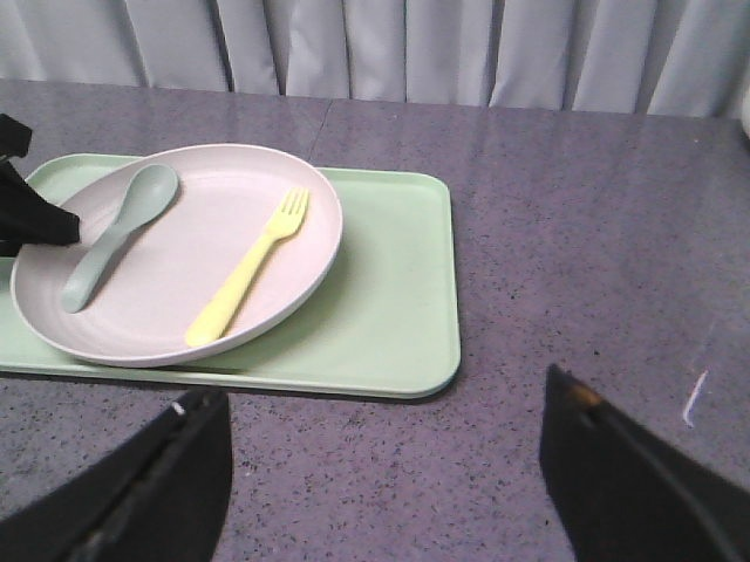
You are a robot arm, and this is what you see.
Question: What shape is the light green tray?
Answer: Rectangular with rounded corners

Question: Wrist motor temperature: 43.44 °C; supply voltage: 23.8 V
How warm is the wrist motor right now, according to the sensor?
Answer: The wrist motor is at 43.44 °C.

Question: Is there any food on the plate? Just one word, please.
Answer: No

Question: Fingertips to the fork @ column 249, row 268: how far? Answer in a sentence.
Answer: The gap from the gripper tips to the fork @ column 249, row 268 is around 327 mm.

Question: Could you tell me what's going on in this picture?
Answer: A pale pink plate holding a grey-green spoon and a yellow fork rests on a light green tray, on a dark speckled surface. A black gripper part reaches in at the left over the edge of the plate, and two blurry dark shapes poke up from the bottom. Grey pleated fabric hangs in the background.

